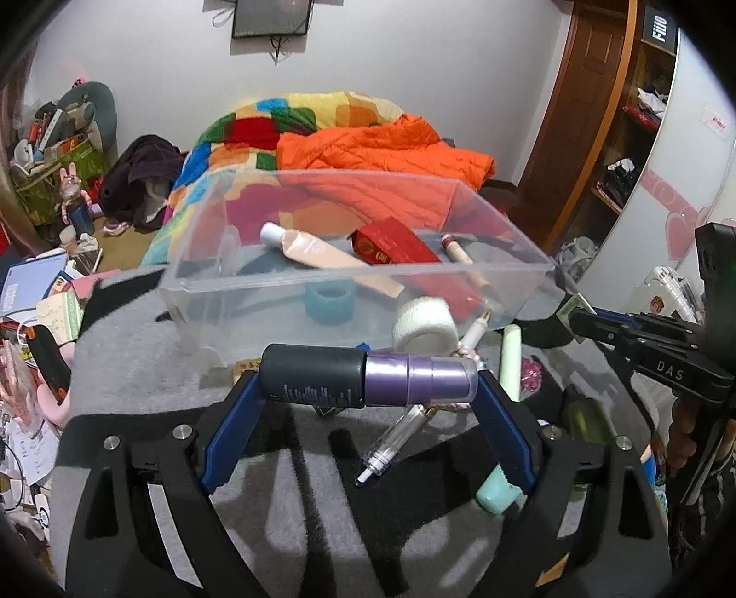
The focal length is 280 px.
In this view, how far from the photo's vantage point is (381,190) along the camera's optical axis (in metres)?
0.276

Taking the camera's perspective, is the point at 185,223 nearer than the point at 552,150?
Yes

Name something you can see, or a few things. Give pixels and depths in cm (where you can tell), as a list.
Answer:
- white tape roll (425, 324): 15.1 cm
- red box (391, 242): 25.8 cm
- clear syringe-like tube (395, 444)
- clear plastic bin (349, 275)
- mint bottle (497, 492): 11.4 cm
- blue tape roll (330, 301): 15.1 cm

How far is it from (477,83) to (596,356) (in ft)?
6.731

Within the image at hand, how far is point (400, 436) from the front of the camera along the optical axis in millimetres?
138

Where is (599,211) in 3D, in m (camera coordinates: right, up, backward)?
(1.322, 0.491, -1.160)

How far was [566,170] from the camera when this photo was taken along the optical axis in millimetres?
1606

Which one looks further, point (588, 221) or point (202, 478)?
point (588, 221)

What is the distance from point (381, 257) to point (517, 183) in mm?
2598

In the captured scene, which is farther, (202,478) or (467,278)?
(467,278)

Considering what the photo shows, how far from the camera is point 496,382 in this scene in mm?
97

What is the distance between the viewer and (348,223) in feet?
0.960

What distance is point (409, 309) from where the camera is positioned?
0.162 meters

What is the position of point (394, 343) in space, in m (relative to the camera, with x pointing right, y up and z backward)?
(0.015, -0.027, -0.161)

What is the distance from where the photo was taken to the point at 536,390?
0.606 ft

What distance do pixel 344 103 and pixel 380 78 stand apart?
3.082ft

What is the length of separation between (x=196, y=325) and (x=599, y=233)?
1.852m

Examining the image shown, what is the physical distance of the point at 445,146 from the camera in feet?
2.100
